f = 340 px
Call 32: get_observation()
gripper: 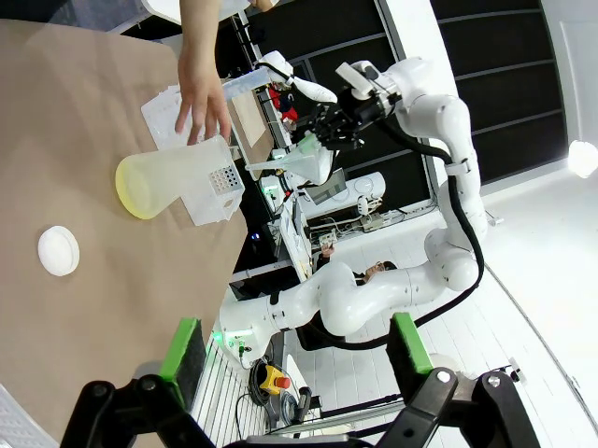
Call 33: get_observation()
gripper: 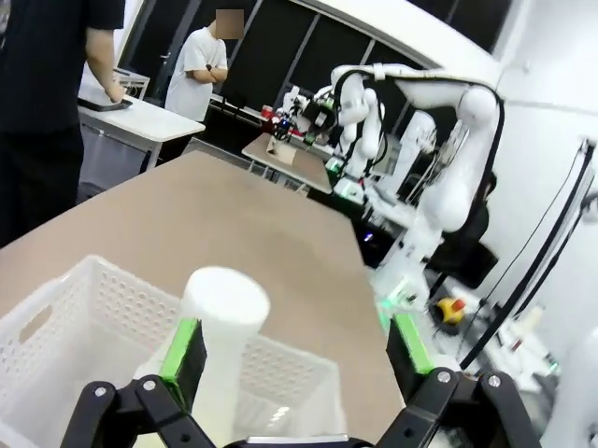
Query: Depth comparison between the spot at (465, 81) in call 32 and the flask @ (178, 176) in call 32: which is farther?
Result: The spot at (465, 81) in call 32
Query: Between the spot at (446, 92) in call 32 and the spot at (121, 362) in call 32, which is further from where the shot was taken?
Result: The spot at (446, 92) in call 32
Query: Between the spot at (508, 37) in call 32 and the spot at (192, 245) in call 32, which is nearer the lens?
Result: The spot at (192, 245) in call 32
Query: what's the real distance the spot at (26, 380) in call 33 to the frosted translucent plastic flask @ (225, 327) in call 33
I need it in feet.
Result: 0.7 feet
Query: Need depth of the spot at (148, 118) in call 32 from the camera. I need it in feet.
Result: 1.9 feet
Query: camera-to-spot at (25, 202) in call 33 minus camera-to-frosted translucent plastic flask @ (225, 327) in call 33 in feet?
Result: 2.3 feet
